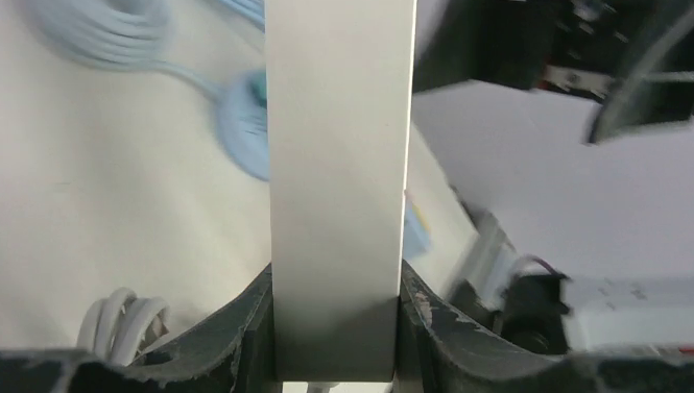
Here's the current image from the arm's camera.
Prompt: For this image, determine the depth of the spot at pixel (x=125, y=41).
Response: The camera sees the spot at pixel (x=125, y=41) at a depth of 338 mm.

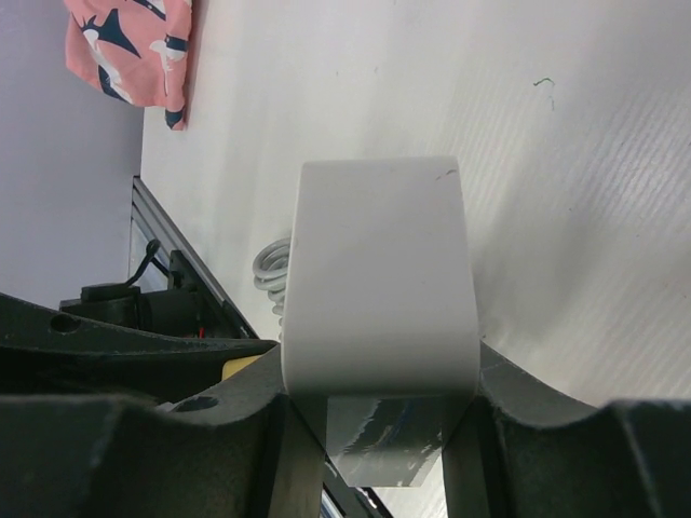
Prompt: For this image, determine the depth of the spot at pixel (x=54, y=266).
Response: The camera sees the spot at pixel (x=54, y=266) at a depth of 787 mm.

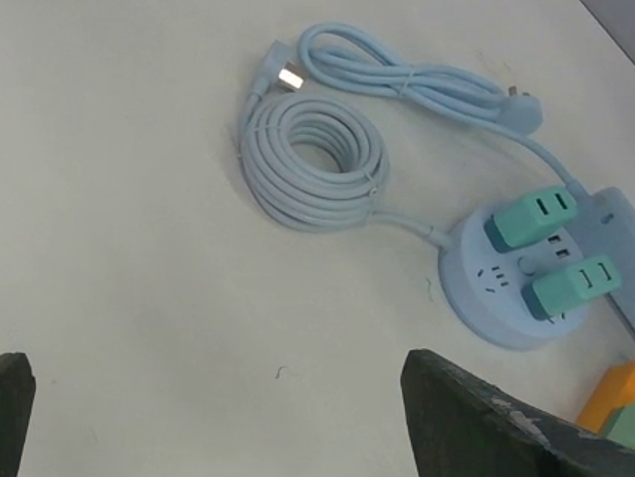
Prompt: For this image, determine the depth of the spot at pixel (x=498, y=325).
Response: The camera sees the spot at pixel (x=498, y=325) at a depth of 465 mm.

